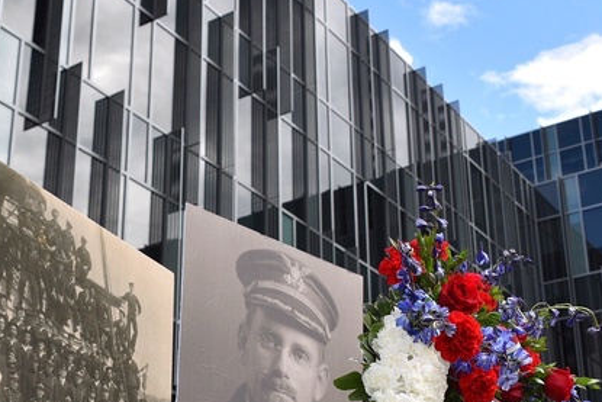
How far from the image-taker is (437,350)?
15.1 feet

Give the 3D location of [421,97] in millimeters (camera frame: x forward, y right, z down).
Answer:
(29358, 3089, -2644)

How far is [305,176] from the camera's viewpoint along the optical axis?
22.3 metres

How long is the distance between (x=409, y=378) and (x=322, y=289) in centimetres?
246

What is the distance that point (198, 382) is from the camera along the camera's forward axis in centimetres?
582

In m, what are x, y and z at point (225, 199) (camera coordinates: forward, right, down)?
(19.44, -1.33, -0.02)

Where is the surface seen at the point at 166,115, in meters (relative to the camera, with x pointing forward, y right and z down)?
(18.94, -2.31, -1.45)

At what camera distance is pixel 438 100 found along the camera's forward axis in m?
30.3

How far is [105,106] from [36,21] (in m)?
1.65

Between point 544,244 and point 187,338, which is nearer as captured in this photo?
point 187,338

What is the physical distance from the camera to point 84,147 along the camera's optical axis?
16785 millimetres

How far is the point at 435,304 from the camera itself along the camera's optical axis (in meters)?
4.68

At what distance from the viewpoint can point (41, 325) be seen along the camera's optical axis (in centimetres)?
561

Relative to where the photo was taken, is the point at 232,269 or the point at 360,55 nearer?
the point at 232,269

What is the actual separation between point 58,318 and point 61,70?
38.0ft

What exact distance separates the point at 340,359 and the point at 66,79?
10.9 m

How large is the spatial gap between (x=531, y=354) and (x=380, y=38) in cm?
2333

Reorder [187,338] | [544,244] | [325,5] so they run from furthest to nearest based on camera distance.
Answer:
1. [544,244]
2. [325,5]
3. [187,338]

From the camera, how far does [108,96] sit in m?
17.6

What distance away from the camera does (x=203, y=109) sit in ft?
65.7

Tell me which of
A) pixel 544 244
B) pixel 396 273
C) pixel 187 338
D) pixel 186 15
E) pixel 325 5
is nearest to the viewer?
pixel 396 273

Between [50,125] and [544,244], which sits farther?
[544,244]

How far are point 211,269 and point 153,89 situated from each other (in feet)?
43.0
